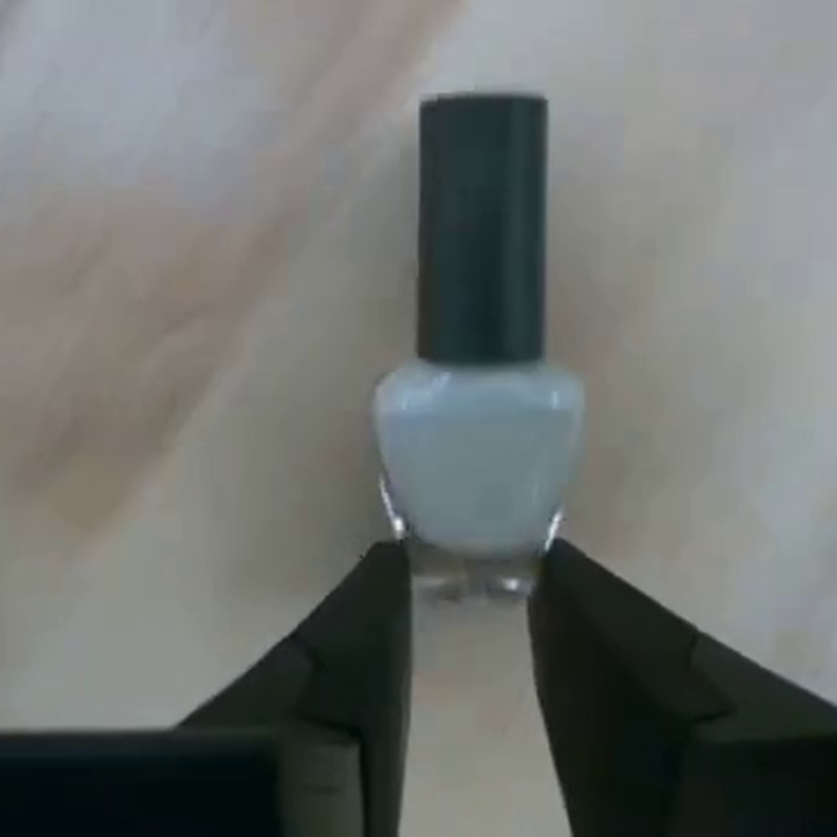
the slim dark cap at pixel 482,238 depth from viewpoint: 0.089 meters
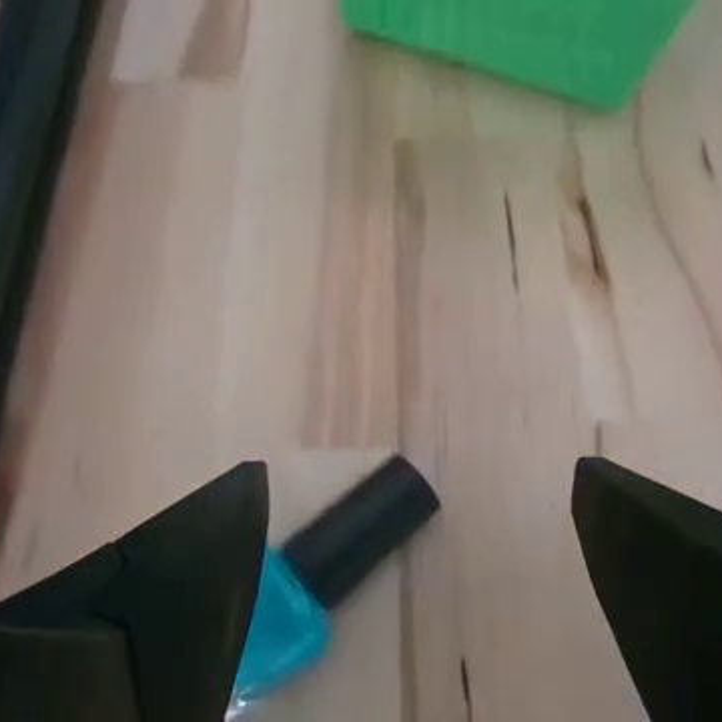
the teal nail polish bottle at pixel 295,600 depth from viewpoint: 0.125 meters
